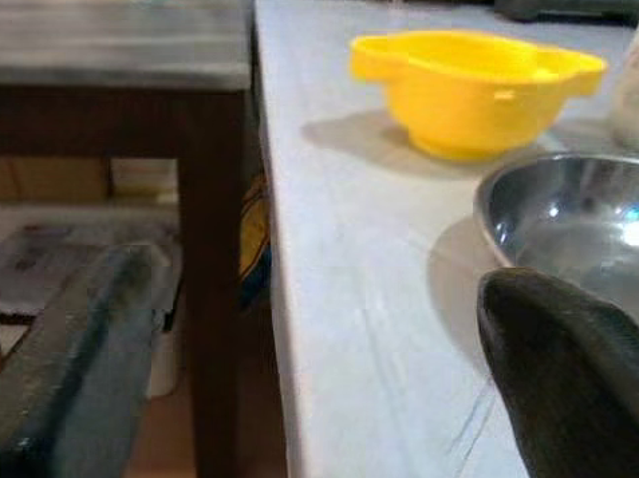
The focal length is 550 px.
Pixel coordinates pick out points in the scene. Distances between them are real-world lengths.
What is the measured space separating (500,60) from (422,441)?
0.275 m

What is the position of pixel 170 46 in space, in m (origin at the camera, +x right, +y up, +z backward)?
(-0.132, 0.171, -0.478)

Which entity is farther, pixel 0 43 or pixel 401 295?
pixel 0 43

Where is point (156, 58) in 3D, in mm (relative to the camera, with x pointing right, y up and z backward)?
(-136, 150, -446)

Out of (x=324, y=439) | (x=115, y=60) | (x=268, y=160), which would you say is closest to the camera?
(x=324, y=439)

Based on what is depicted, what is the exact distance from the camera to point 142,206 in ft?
3.295

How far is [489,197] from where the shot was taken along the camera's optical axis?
22.7 centimetres

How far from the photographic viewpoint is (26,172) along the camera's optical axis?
0.944 meters

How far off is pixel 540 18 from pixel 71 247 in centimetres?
79.2

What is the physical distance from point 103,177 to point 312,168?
2.594 feet

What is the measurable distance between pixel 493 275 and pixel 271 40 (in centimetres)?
47.5

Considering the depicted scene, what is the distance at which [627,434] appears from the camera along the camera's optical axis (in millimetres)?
65

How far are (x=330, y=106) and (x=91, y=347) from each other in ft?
1.116

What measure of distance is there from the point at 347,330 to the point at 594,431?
129mm

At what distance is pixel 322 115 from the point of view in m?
0.372

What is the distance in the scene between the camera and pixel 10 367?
62 mm

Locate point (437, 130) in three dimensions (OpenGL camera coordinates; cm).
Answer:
(6.5, 6.0, -30.9)

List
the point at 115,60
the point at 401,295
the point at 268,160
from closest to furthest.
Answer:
the point at 401,295
the point at 268,160
the point at 115,60

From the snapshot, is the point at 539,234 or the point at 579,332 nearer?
the point at 579,332

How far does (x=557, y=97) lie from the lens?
284 mm

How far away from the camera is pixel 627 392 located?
6.6cm

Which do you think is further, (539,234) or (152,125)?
(152,125)

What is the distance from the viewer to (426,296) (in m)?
0.216
